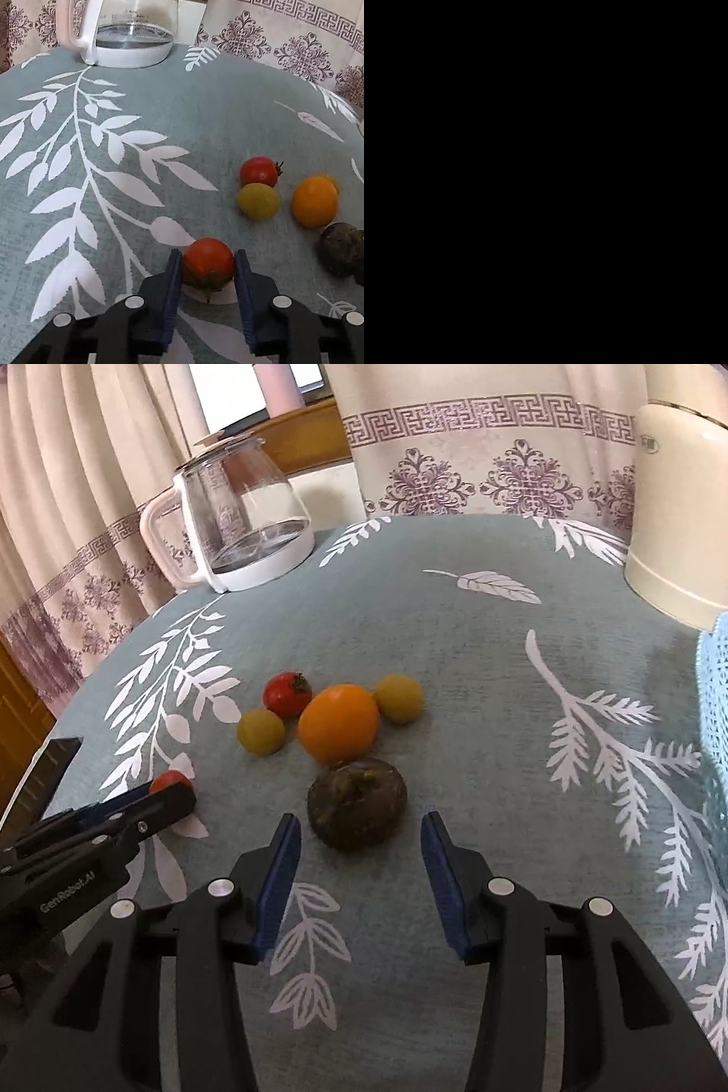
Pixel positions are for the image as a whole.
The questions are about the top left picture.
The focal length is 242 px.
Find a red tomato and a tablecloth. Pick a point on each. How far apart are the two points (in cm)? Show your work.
Red tomato: pixel (207, 263), depth ≈ 11.1 cm
Tablecloth: pixel (13, 246), depth ≈ 10.4 cm
Difference in the image plane ≈ 11.2 cm
Depth difference = 11.1 - 10.4 = 0.7 cm
Straight-line distance = √(difference in the image plane² + depth difference²) = √(11.2² + 0.7²) = 11.2 cm
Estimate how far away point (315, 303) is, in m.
0.13
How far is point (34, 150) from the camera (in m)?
0.15
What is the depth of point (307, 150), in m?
0.24
